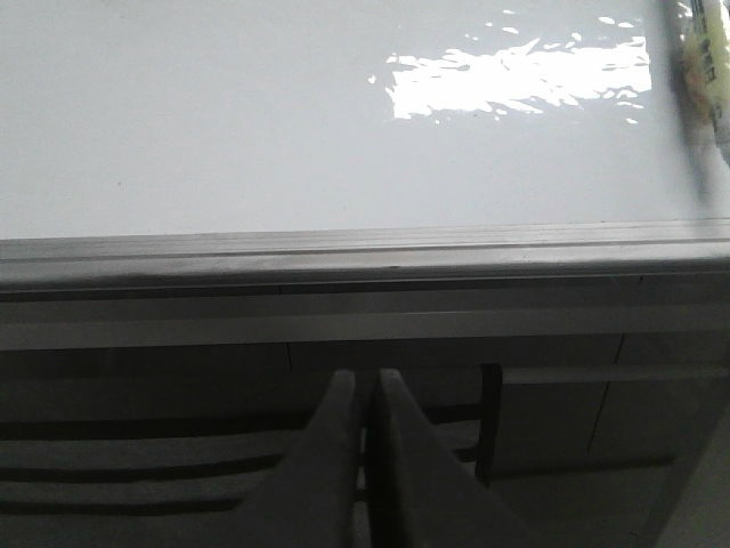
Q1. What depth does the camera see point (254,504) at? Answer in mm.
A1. 68

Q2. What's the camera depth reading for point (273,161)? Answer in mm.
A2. 250

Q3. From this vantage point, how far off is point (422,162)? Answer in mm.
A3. 246

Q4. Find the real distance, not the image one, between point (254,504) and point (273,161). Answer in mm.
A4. 197

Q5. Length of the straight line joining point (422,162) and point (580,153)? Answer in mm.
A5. 67

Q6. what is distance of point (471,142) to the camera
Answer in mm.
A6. 248

